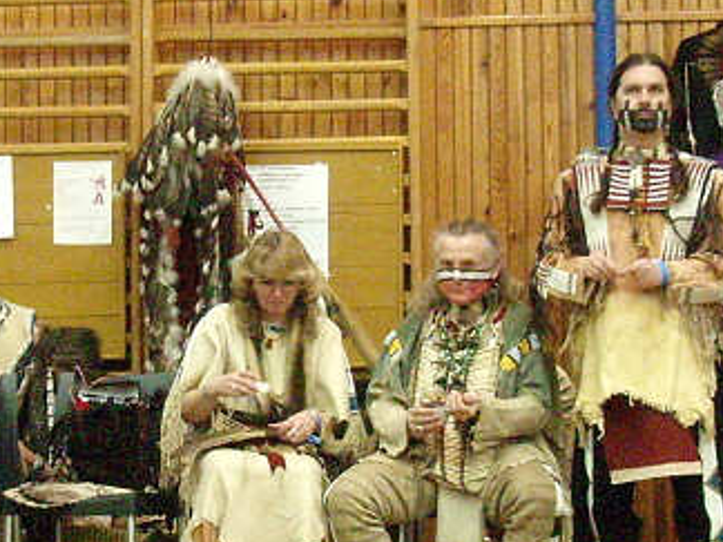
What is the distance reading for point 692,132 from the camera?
20.5ft

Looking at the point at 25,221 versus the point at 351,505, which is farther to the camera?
the point at 25,221

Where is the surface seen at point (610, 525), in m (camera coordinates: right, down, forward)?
(0.64, 0.65, 4.96)

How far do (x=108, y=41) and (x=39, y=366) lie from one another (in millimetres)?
1469

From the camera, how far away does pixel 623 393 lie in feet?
16.2

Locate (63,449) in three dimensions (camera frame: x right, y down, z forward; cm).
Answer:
(-89, 53, 574)

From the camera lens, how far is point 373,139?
21.7ft

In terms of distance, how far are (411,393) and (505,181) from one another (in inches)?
69.8

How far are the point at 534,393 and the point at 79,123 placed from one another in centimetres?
251

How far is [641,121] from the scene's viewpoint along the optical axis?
16.4 ft

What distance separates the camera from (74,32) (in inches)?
270

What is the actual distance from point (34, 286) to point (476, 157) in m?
1.60

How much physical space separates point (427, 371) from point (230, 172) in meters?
1.70

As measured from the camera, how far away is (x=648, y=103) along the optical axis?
5009 mm

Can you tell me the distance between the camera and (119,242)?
263 inches

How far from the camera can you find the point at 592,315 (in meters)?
5.05

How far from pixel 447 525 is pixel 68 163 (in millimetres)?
2385

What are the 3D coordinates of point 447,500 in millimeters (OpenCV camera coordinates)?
(221, 593, 4976)

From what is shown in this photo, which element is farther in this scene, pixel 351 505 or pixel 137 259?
pixel 137 259

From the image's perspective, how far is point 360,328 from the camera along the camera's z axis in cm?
601
